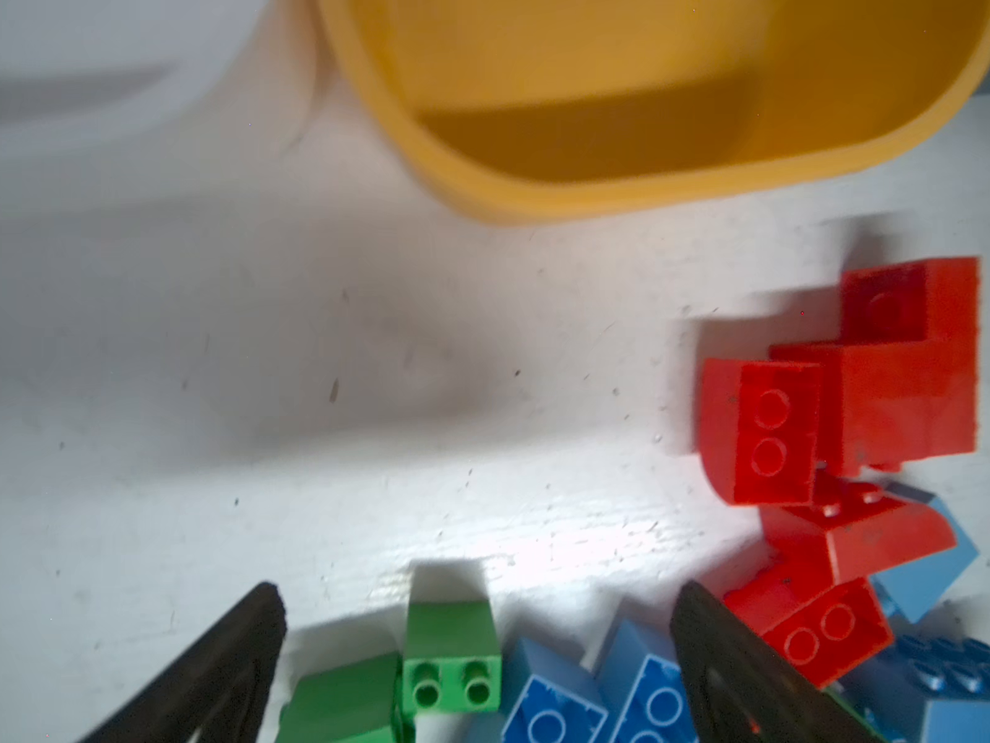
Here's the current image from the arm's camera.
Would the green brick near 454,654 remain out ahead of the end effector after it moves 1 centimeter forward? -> Yes
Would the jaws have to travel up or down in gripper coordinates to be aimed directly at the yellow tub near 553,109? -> Up
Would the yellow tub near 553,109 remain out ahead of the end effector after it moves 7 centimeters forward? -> Yes
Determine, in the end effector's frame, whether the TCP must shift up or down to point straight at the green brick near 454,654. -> Down
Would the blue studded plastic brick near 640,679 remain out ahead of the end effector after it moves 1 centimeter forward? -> Yes
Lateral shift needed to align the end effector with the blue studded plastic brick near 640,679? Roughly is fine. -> 0.06 meters right
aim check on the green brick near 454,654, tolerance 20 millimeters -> No
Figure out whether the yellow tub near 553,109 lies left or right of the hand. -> Right
